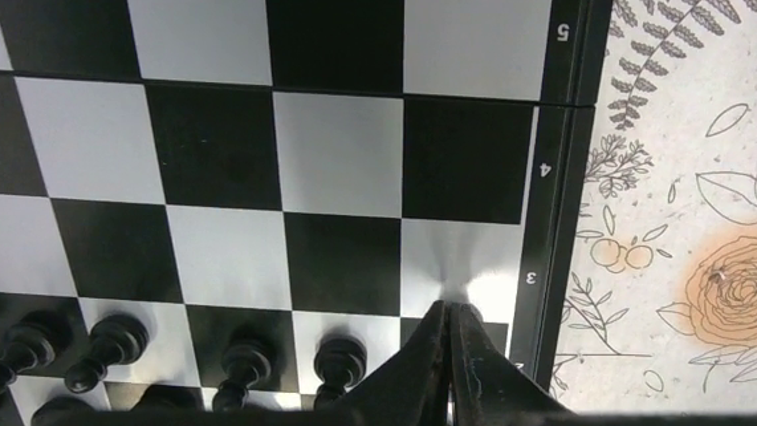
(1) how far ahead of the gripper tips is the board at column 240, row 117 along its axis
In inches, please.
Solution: 1.3 in
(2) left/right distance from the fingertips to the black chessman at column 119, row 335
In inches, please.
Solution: 3.8 in left
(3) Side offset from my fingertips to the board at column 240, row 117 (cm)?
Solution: 5.2 cm left
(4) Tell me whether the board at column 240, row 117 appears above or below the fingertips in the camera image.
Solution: above
